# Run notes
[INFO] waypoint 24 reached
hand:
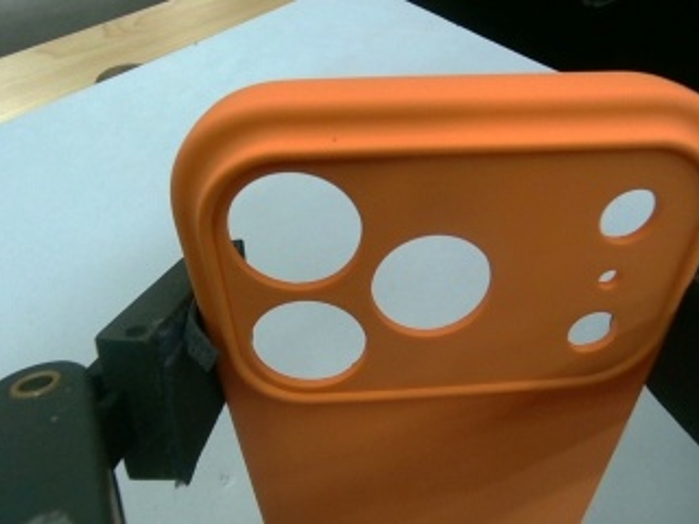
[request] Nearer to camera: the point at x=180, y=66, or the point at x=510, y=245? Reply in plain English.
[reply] the point at x=510, y=245
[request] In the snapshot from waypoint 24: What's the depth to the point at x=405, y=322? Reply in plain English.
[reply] Looks like 235mm.
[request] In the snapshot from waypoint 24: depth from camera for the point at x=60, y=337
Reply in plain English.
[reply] Maybe 217mm.
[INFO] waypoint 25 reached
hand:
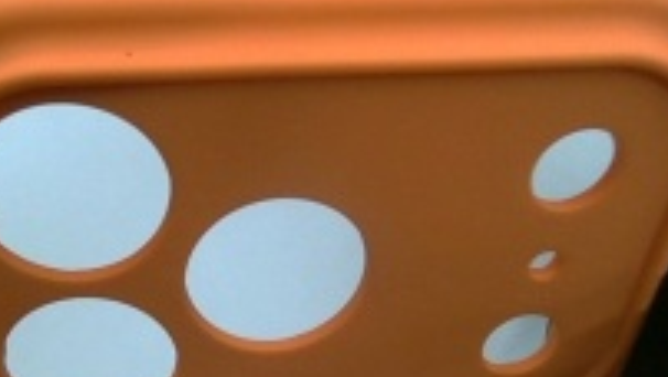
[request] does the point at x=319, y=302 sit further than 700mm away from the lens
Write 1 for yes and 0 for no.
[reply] 0
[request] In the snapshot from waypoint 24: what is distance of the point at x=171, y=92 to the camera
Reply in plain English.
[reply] I'd say 330mm.
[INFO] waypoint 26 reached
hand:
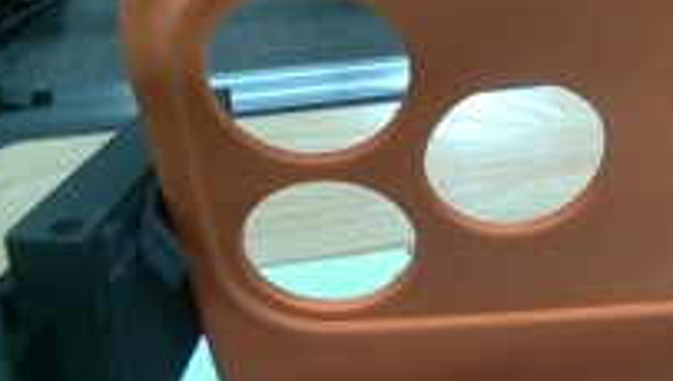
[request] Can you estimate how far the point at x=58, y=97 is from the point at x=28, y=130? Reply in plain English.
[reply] Looks like 82mm.
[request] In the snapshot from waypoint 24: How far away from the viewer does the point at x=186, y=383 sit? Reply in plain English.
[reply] Approximately 72mm.
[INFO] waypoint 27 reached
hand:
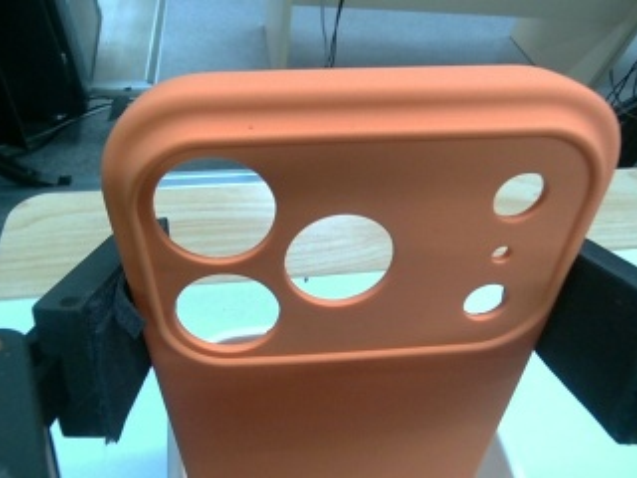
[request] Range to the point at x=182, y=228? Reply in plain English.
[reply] Close to 305mm.
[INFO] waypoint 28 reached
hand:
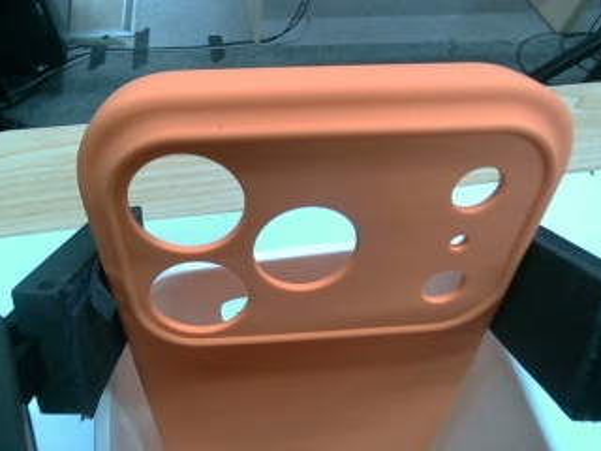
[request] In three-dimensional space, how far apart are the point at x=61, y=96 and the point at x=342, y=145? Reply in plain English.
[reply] Just about 1440mm.
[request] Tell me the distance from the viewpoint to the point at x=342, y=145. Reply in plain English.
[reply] The camera is 56mm from the point at x=342, y=145.
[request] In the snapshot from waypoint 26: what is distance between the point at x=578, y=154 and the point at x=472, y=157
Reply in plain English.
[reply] I'd say 56mm.
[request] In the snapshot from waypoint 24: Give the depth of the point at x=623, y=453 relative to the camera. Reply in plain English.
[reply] It's about 202mm away.
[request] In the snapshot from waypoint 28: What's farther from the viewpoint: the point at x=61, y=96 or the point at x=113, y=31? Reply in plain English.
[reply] Farther: the point at x=113, y=31
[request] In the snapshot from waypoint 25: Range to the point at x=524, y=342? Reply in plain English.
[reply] That's 368mm.
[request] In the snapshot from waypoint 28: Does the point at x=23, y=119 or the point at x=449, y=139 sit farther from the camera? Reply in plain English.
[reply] I'd go with the point at x=23, y=119.
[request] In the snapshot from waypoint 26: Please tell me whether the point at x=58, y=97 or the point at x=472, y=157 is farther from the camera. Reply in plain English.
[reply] The point at x=58, y=97 is further away.
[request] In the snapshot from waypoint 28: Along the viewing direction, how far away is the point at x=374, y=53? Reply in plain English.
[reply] That's 1473mm.
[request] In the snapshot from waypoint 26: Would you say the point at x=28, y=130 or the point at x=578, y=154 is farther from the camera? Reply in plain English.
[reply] The point at x=28, y=130 is the more distant one.
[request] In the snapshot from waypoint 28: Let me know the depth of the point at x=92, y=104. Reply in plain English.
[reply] I'd estimate 1210mm.
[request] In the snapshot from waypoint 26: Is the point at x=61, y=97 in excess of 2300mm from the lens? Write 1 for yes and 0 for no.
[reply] 0
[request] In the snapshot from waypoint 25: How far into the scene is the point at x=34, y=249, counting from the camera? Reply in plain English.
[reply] About 314mm from the camera.
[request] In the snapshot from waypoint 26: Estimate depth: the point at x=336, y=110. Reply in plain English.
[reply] 386mm, roughly.
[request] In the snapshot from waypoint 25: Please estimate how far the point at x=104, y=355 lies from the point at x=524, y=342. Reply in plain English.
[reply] About 203mm, straight-line.
